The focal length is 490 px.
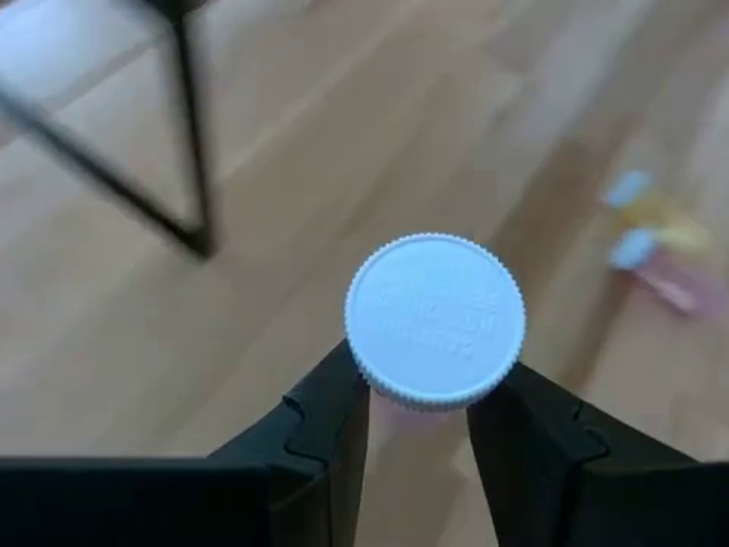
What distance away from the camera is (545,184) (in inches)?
12.27

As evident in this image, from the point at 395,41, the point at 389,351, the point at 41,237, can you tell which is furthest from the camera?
the point at 395,41

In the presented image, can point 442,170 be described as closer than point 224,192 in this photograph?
No

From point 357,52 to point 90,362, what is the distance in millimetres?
239

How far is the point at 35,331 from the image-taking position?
22.0 cm

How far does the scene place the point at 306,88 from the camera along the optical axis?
11.84 inches

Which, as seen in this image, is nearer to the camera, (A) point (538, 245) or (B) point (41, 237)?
(B) point (41, 237)

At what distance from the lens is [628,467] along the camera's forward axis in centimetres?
5.6

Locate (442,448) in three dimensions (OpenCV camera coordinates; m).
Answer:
(0.038, 0.085, 0.236)

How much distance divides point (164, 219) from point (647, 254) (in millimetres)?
288

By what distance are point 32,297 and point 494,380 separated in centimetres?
23.0

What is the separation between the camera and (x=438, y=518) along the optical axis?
0.736 feet

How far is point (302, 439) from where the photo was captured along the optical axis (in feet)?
0.205

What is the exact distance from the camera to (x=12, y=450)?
20.2 cm

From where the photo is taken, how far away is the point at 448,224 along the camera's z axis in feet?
0.936

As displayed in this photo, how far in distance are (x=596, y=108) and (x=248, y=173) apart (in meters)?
0.251

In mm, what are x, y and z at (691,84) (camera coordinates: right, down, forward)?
(262, -151, 382)

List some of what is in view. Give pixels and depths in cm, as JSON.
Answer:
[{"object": "white-capped pink bottle", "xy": [436, 322], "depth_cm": 7.2}]
